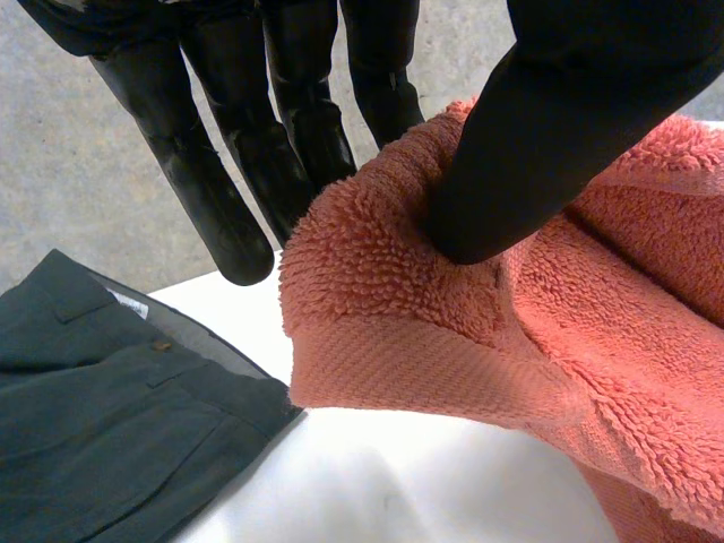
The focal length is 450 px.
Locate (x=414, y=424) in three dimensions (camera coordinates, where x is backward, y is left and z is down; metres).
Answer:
(-0.290, -0.034, 0.098)

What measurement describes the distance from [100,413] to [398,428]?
213 millimetres

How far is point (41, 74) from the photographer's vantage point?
55.5 centimetres

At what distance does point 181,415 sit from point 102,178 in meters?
0.45

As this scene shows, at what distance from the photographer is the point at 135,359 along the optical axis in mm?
383

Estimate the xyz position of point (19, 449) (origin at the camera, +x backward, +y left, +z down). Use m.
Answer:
(-0.273, 0.213, 0.108)

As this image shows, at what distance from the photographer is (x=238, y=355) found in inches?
15.21

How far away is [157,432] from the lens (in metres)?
0.30

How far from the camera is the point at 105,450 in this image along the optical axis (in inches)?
11.30

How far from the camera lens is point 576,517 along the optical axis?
0.21m

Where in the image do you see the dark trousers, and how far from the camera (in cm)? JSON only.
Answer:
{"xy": [103, 430], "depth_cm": 30.2}

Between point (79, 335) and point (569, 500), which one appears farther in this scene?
point (79, 335)

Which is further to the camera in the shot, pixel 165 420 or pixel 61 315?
pixel 61 315

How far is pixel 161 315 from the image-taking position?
1.508 feet

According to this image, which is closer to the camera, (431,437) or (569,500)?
(569,500)

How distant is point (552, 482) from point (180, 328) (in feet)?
1.17

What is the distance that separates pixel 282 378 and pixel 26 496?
0.18 m

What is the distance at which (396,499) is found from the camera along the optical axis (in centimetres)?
24.3
